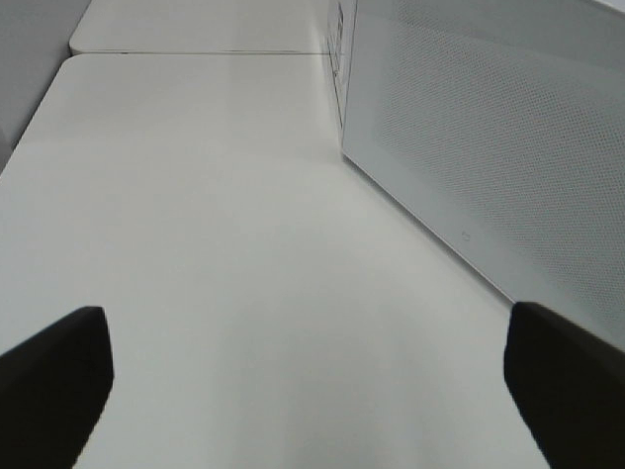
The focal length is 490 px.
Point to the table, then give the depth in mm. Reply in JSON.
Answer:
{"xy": [193, 243], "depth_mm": 412}

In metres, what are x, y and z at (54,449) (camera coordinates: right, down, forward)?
(-0.050, 0.042, 0.098)

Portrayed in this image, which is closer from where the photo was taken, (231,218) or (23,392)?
(23,392)

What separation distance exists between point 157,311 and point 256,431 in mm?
119

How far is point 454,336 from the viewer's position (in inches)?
13.86

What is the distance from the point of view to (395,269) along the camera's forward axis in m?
0.391

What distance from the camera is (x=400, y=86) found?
0.367 m

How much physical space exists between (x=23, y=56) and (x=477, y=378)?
1.810 feet

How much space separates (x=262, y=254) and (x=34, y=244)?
0.629 ft

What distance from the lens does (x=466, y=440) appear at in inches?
12.04

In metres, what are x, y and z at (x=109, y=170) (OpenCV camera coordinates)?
(-0.198, -0.062, 0.475)

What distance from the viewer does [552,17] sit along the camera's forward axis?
24.7 cm

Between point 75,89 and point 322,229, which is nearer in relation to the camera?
point 322,229

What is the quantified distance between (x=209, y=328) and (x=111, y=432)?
8.8 centimetres

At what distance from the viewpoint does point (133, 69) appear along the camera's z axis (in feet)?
1.962

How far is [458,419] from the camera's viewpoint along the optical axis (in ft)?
1.032

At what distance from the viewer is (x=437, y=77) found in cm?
33.2

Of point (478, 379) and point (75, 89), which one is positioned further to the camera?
point (75, 89)
